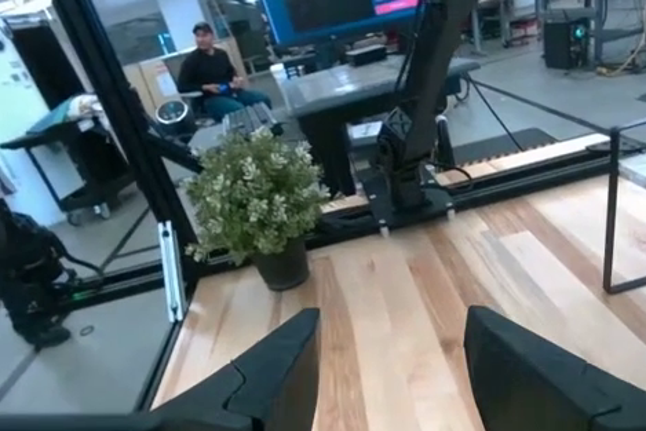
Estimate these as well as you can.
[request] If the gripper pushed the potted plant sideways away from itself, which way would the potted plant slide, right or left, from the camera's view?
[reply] left
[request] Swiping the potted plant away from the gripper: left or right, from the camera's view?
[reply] left
